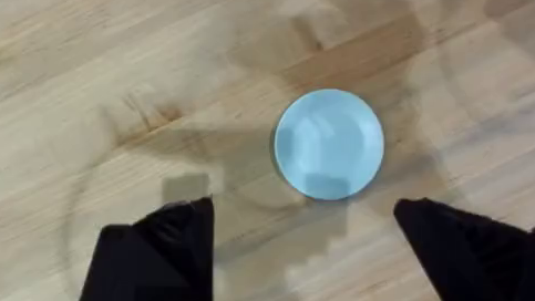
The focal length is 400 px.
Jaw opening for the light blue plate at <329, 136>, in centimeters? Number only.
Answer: 11.5
